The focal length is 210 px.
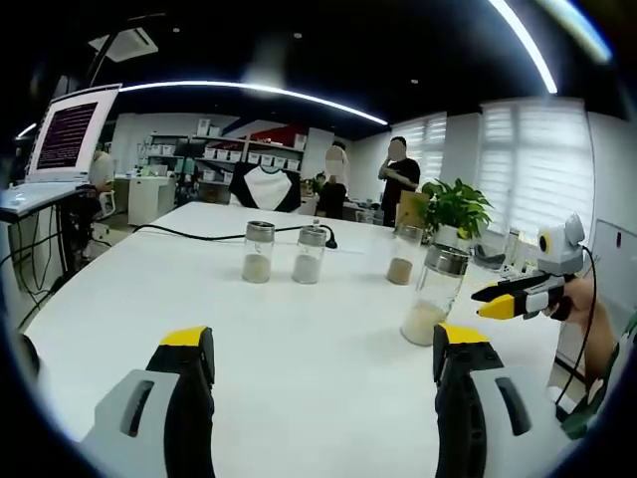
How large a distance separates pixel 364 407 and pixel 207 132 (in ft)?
17.211

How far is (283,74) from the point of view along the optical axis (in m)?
2.663

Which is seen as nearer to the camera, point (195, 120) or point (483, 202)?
point (483, 202)

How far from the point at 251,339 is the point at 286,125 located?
523.8 centimetres

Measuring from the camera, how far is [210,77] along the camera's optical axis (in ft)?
8.158

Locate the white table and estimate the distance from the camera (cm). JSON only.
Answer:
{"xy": [149, 299], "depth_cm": 18.4}

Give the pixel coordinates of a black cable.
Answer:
(199,237)

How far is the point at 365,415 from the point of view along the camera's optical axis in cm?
11.8

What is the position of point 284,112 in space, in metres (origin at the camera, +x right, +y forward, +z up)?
(-0.989, 4.335, 2.999)

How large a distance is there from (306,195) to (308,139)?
2.421 meters

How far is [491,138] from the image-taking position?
181.3 cm

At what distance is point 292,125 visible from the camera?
179.76 inches

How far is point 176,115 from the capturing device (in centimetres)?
343.8

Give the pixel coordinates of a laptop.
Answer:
(70, 134)

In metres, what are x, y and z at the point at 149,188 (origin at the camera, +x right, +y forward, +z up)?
(-2.536, 2.185, 0.701)

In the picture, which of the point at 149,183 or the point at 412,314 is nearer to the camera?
the point at 412,314

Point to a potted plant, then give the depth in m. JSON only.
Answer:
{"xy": [456, 209], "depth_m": 0.804}

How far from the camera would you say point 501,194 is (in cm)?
177.4

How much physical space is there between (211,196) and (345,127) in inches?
145.20

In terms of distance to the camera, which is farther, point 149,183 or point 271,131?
point 271,131

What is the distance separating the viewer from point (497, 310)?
0.555ft
